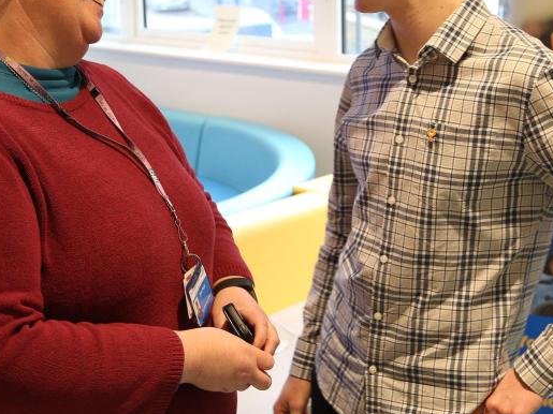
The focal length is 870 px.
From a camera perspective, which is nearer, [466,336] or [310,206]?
[466,336]

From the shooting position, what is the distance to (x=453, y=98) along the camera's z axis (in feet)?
4.14

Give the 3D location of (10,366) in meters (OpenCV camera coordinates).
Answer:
(-0.30, 0.18, 0.97)

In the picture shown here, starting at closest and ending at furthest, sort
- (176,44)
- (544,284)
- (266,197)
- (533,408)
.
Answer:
(533,408) < (544,284) < (266,197) < (176,44)

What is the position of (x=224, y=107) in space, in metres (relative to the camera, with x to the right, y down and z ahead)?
(-0.28, -0.54, 4.74)

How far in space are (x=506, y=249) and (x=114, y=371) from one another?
59cm

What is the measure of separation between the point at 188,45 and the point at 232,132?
3.71ft

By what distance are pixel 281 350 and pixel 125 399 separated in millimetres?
1595

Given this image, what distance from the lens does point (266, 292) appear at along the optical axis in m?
2.85

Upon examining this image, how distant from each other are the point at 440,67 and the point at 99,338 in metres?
0.63

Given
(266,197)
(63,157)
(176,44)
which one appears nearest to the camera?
(63,157)

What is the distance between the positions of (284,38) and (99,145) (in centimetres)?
366

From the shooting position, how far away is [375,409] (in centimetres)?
133

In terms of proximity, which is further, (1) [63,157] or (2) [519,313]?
(2) [519,313]

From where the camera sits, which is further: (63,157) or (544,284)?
(544,284)

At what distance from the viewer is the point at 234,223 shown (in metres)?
2.73

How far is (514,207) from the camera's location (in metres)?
1.27

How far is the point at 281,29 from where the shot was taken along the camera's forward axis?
4.75 m

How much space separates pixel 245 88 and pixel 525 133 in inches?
136

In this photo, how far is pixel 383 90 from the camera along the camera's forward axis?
1370 millimetres

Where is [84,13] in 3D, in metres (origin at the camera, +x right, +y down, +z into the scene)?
(-0.25, -0.26, 1.14)

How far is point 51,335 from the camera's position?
3.28 ft

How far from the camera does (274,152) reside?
3.90 meters
